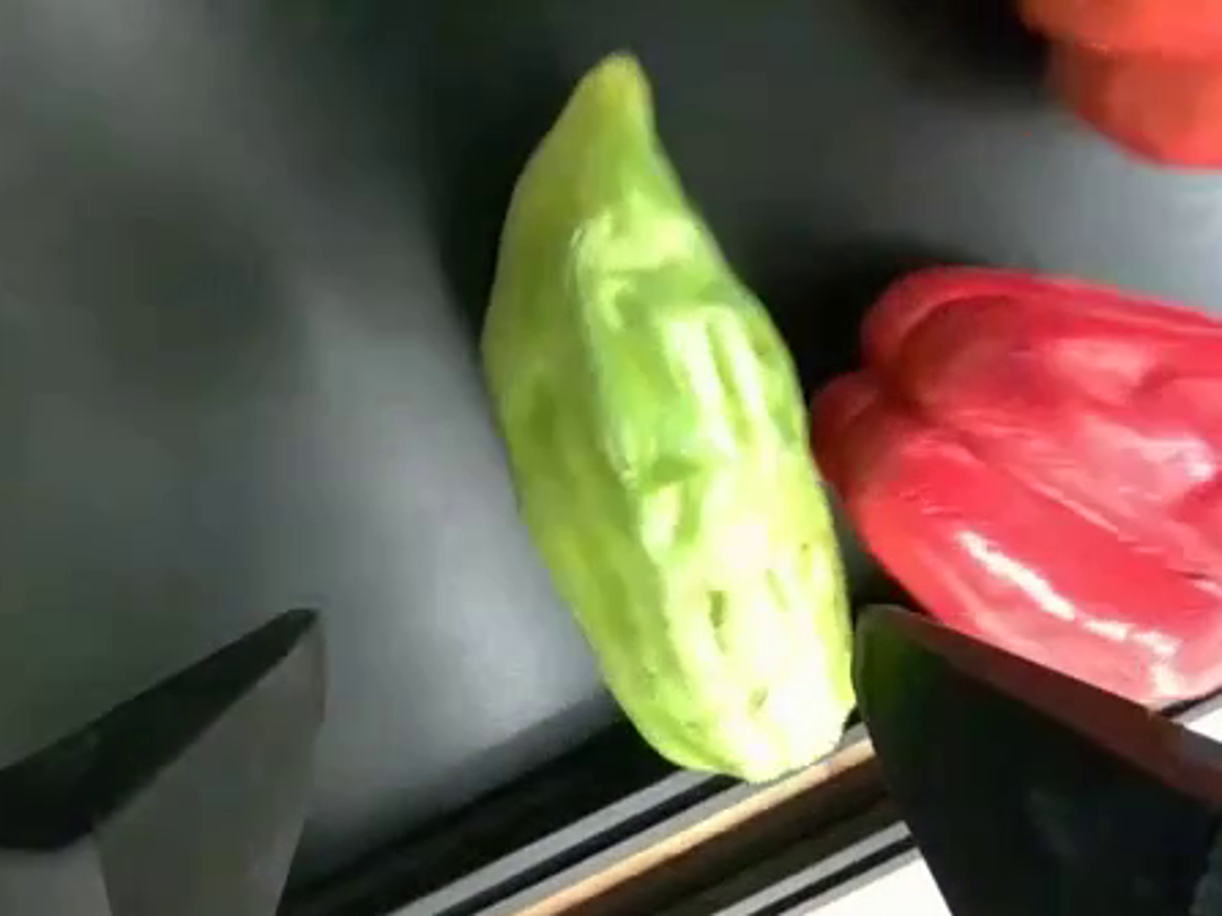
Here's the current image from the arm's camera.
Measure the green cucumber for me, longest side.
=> 0.116 metres
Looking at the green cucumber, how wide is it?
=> 0.047 metres
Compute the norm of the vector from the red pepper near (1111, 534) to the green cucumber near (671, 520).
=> 0.075 metres
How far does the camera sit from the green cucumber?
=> 0.128 metres
